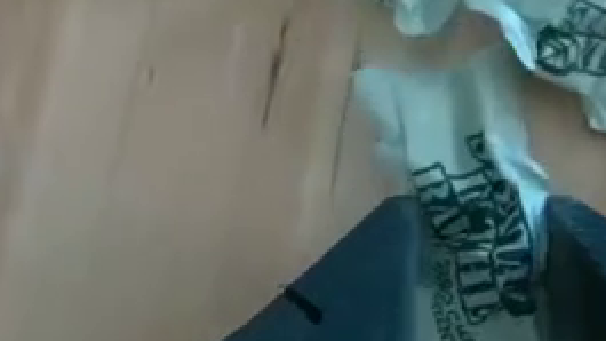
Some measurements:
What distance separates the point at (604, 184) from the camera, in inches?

That's 4.2in.

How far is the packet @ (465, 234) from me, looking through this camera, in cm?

10.4cm or so.

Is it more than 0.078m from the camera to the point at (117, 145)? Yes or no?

yes

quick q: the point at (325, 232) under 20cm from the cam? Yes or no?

yes

